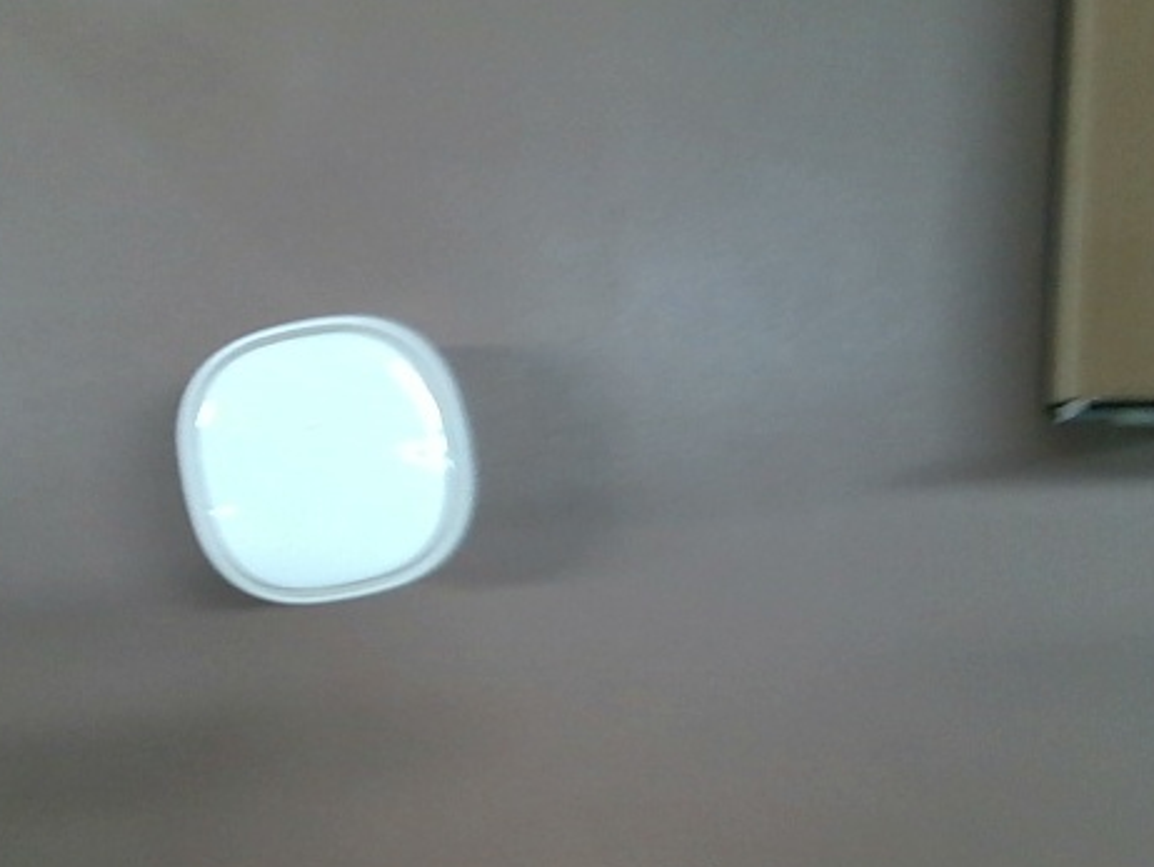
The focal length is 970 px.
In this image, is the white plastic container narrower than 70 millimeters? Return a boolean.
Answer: false
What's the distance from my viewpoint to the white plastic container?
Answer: about 446 millimeters
